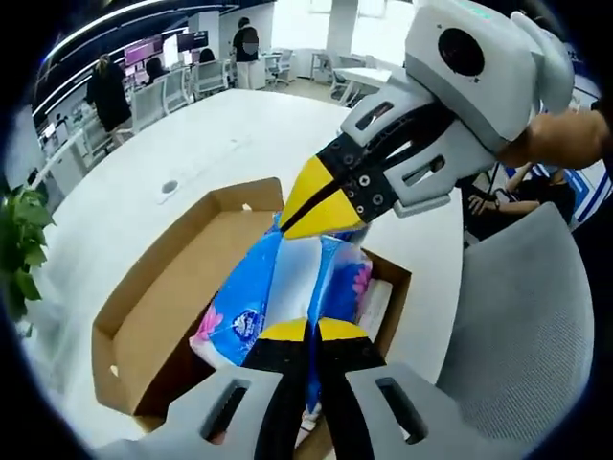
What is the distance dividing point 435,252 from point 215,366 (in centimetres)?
35.5

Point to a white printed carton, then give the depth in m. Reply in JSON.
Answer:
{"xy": [374, 308], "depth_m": 0.186}

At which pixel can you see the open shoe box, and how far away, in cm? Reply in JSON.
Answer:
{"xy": [163, 317], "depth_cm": 15.3}

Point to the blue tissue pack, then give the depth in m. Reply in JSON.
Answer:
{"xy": [278, 293], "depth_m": 0.116}

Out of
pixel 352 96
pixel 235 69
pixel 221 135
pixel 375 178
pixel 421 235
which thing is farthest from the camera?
pixel 235 69

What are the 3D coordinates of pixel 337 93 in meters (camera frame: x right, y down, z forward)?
(0.281, -1.568, 1.982)

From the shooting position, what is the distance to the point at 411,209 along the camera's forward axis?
0.301ft

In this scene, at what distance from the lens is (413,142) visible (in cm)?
10.6

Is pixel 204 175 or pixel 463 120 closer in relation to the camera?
pixel 463 120

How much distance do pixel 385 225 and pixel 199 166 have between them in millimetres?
422

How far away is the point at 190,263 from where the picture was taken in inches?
8.59

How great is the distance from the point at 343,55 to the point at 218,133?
182.16 inches

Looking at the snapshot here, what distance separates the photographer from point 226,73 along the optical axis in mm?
2255

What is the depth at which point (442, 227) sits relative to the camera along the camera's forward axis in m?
0.351

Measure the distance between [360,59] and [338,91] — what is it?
239.7 cm

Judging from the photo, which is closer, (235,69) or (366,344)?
(366,344)

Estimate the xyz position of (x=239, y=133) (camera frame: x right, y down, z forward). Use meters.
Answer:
(-0.211, -0.269, 0.509)

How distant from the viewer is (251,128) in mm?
529

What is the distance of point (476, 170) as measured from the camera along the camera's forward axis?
0.076 metres

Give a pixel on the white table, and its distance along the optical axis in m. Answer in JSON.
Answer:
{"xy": [182, 153], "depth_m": 0.440}

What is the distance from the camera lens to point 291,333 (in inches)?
3.42
